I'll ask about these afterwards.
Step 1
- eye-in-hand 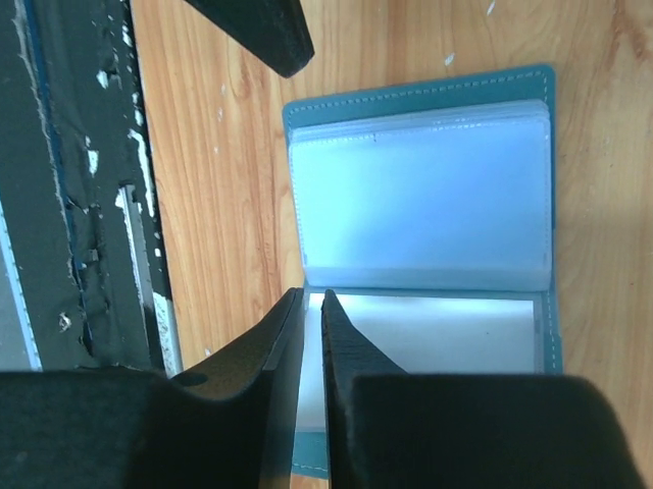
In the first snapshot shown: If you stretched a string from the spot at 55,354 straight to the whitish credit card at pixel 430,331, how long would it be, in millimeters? Roughly 249 millimetres.
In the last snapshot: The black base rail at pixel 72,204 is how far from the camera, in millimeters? Roughly 249 millimetres.
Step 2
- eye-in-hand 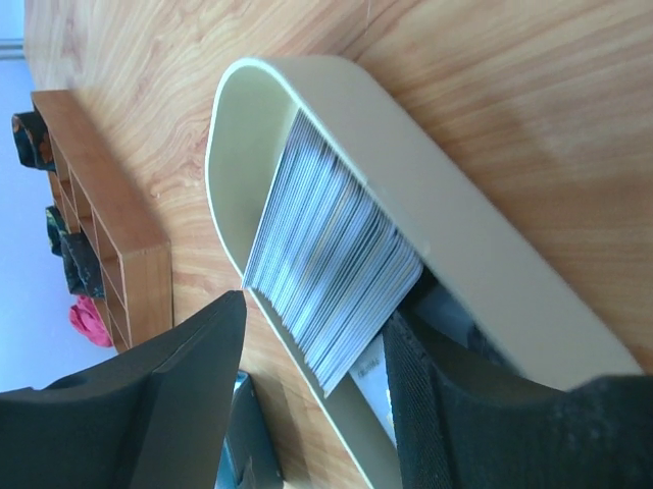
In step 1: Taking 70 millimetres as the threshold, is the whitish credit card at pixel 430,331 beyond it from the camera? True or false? True.
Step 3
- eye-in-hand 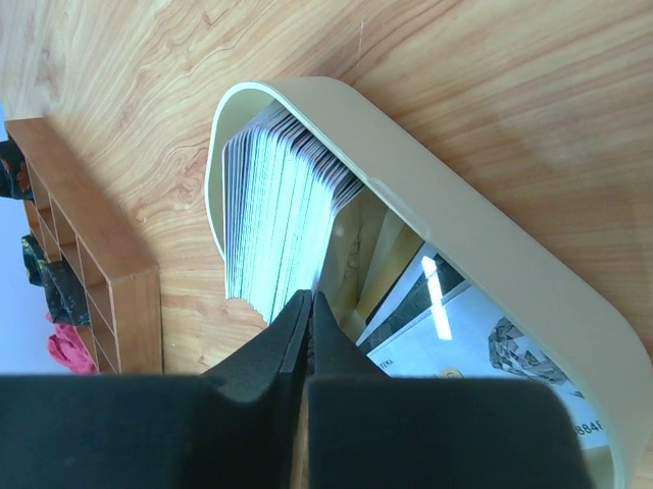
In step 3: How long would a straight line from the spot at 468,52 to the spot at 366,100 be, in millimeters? Roughly 42 millimetres.
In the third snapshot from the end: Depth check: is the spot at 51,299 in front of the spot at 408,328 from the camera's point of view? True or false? False.
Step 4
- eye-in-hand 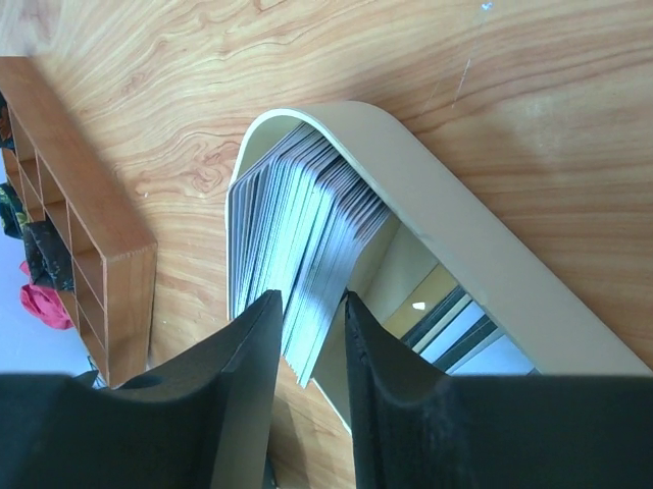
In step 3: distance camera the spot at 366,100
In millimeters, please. Roughly 169 millimetres.
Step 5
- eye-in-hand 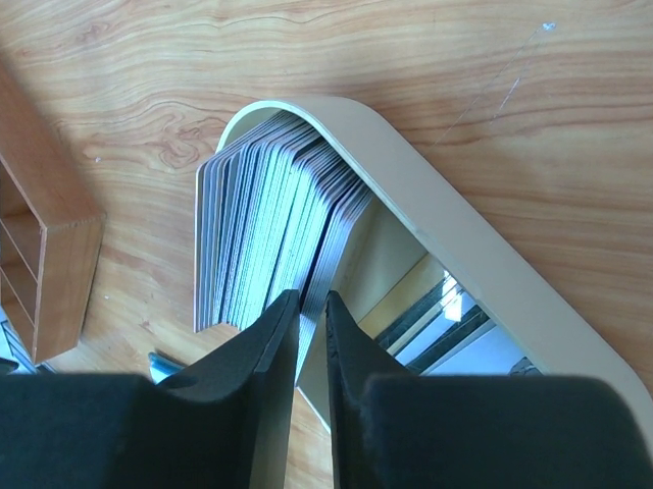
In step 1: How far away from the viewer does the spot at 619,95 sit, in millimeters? Roughly 145 millimetres.
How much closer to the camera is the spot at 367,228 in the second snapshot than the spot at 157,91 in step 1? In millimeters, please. 79 millimetres.
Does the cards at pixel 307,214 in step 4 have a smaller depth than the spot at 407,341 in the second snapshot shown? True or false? False.
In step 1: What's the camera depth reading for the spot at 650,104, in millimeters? Roughly 143 millimetres.
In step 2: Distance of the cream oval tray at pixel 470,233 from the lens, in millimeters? Roughly 119 millimetres.
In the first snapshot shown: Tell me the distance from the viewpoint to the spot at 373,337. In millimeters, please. Roughly 172 millimetres.
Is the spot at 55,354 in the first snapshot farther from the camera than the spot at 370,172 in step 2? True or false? True.
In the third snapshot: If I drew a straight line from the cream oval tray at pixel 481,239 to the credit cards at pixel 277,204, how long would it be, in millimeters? Roughly 73 millimetres.
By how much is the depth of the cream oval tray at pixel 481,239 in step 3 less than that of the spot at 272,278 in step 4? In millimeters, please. 30 millimetres.
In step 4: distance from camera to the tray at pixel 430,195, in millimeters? Roughly 138 millimetres.
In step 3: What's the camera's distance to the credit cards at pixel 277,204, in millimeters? Roughly 162 millimetres.
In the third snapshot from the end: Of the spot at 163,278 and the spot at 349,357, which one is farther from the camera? The spot at 163,278.
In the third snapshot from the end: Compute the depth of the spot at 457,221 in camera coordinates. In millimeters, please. Roughly 131 millimetres.
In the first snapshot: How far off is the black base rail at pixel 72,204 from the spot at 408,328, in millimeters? Roughly 201 millimetres.
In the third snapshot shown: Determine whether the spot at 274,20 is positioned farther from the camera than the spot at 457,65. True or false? True.
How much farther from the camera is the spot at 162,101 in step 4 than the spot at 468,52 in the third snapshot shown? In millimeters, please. 173 millimetres.
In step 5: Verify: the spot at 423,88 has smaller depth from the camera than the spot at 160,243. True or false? True.
